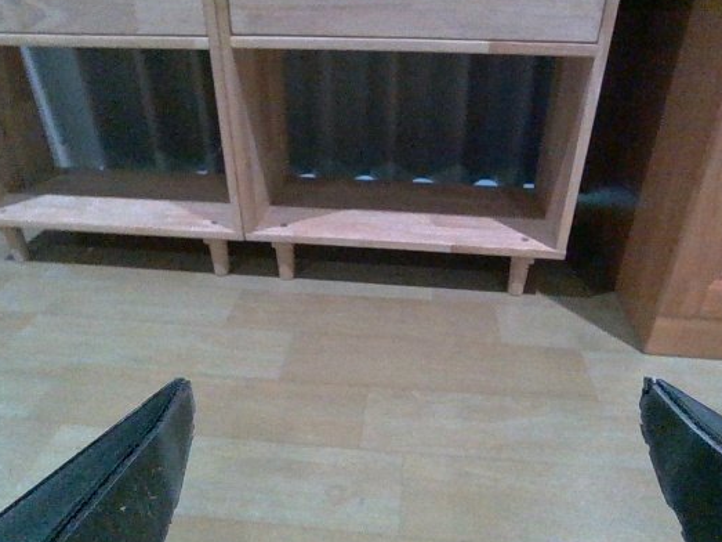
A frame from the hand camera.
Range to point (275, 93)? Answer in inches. The depth is 45.3 in.
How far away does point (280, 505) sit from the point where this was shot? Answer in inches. About 26.4 in from the camera.
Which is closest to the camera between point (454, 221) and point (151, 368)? Point (151, 368), by the look of it.
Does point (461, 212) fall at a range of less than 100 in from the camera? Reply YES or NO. YES.
